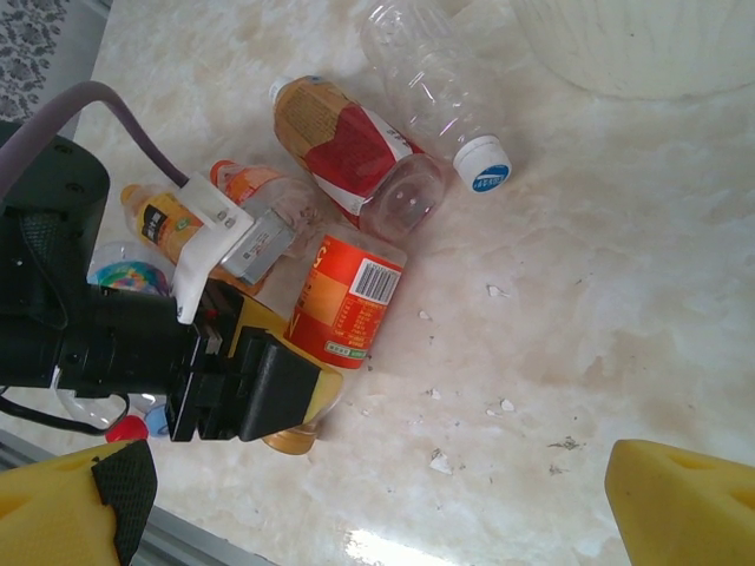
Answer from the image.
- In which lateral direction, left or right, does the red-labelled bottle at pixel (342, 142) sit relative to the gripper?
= left
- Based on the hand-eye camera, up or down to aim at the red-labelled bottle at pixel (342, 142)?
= up
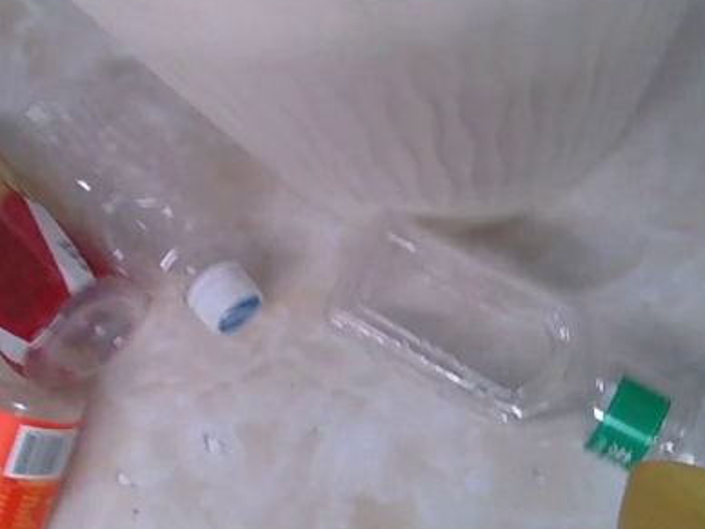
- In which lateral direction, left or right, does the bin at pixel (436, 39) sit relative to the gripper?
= right
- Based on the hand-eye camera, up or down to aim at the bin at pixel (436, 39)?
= up
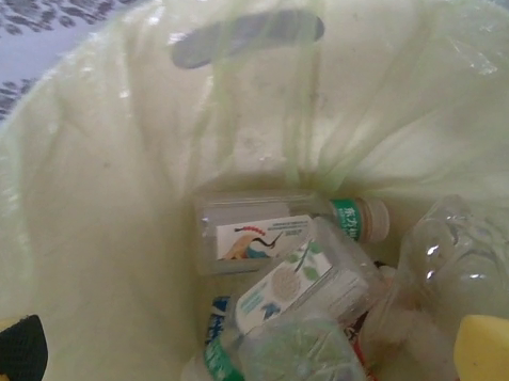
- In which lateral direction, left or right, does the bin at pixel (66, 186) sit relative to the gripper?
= left
